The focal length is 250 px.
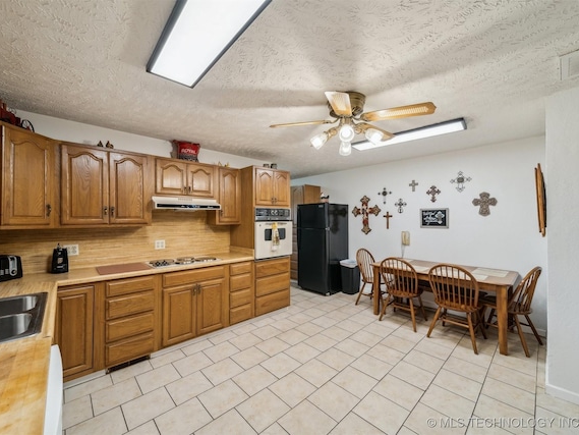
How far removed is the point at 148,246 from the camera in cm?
301

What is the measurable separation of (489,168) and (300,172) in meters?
3.09

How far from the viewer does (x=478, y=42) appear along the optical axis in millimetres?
1399

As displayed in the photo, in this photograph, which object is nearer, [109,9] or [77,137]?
[109,9]

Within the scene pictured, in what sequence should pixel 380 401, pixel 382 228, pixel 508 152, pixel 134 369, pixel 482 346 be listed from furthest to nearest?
pixel 382 228, pixel 508 152, pixel 482 346, pixel 134 369, pixel 380 401

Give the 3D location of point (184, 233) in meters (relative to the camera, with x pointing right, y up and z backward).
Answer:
(-1.39, -0.22, -3.32)

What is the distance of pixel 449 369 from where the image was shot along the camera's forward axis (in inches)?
91.1

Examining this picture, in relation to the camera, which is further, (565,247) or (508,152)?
(508,152)

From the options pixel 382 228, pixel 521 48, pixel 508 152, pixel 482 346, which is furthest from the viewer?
pixel 382 228

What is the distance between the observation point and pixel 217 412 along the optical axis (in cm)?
180

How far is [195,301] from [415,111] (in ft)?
8.93

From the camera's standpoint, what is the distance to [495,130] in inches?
111

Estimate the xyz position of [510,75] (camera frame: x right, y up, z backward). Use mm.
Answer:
(1514, 971, -1742)

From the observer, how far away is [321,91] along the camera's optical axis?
1891 millimetres

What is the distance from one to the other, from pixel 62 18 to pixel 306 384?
9.19 ft

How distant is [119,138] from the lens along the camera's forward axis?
2.76 m

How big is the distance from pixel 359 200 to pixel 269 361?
3.27 metres

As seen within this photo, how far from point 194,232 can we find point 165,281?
3.19ft

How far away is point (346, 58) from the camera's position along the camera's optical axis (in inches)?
59.6

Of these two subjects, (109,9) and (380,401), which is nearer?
(109,9)

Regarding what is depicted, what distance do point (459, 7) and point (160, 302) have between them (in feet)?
10.1

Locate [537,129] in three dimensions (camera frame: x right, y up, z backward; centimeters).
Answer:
(275, 97, -281)

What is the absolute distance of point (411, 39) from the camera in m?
1.36
